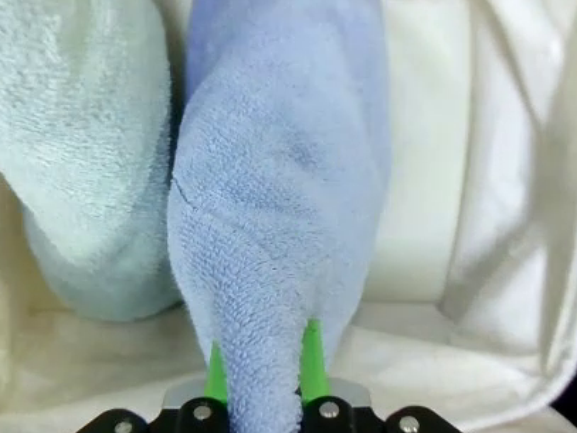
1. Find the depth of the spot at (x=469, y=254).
293 mm
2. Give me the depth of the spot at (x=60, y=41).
109 mm
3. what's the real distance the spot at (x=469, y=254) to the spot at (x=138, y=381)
197 mm
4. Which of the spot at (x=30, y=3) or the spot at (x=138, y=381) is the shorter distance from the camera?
The spot at (x=30, y=3)
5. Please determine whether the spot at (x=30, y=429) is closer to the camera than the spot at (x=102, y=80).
No
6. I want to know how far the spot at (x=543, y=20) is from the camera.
212 mm
